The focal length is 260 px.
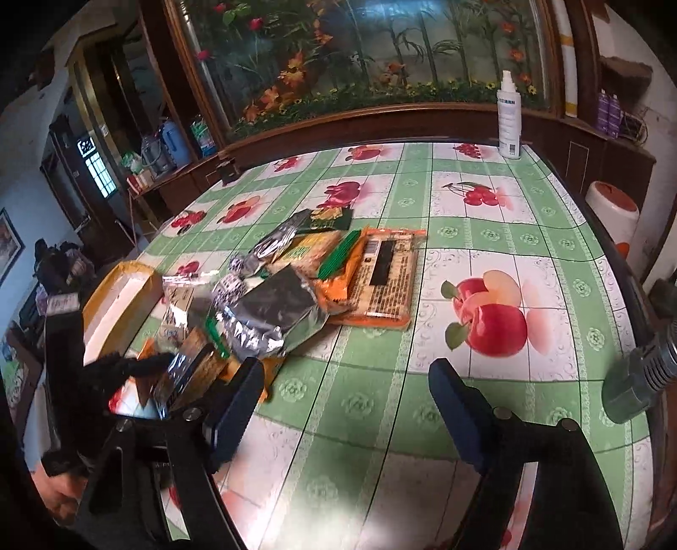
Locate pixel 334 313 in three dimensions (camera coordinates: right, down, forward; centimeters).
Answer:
(-0.8, 1.6, 19.5)

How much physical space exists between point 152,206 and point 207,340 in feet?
7.281

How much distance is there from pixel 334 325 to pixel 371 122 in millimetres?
1113

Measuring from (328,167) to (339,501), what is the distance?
515 mm

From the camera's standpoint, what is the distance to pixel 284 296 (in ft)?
0.664

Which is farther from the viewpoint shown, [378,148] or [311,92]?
[311,92]

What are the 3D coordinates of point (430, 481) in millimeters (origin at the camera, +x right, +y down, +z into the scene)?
(53, 120, 126)

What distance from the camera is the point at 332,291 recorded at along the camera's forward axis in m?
0.212

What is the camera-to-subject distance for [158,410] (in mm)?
179

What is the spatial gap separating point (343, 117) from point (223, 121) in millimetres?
757

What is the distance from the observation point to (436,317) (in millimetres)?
203

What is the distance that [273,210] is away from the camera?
0.406m

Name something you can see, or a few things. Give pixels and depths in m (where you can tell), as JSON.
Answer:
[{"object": "grey cylinder", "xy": [639, 372]}, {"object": "white spray bottle", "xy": [508, 114], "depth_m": 0.304}, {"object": "foil bag", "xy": [275, 309], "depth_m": 0.196}, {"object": "orange-edged cracker pack", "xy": [381, 275], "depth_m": 0.225}]

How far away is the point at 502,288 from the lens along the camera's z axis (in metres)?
0.202

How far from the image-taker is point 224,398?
0.261ft

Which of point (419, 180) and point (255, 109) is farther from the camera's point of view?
point (255, 109)

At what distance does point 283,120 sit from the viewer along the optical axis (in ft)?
3.648
